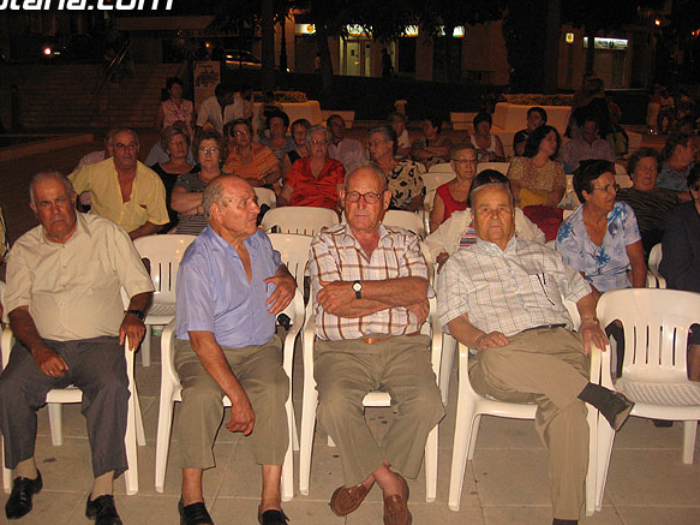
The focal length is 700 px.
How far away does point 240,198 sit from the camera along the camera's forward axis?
10.5 feet

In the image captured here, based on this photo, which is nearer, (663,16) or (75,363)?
(75,363)

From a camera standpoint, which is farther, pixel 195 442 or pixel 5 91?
pixel 5 91

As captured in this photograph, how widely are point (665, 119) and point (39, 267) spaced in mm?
19393

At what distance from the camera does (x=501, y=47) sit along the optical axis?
36.0 meters

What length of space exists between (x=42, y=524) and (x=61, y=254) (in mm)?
1218

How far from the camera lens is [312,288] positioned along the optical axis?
11.3 feet

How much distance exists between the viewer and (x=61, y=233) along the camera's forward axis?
3.35 metres

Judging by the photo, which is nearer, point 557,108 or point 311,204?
point 311,204

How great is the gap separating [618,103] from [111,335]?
24.3 m

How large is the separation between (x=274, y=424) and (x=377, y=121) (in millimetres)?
21086

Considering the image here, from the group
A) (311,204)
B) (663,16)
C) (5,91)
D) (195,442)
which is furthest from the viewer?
(663,16)

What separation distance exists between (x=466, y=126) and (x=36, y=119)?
12.8m

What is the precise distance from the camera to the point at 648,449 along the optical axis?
362 centimetres

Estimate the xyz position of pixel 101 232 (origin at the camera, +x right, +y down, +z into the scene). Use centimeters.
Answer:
(-122, -15, 345)

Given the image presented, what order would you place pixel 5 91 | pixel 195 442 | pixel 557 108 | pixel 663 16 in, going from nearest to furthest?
pixel 195 442
pixel 557 108
pixel 5 91
pixel 663 16

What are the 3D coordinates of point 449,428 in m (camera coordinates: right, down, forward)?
(0.55, 0.92, 3.88)

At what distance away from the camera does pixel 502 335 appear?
3.15 meters

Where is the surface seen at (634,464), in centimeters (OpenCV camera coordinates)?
(141, 100, 348)

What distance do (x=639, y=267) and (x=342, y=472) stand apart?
2.10m

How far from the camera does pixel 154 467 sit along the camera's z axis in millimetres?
3466

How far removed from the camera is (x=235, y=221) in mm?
3202

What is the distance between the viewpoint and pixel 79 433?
377 centimetres
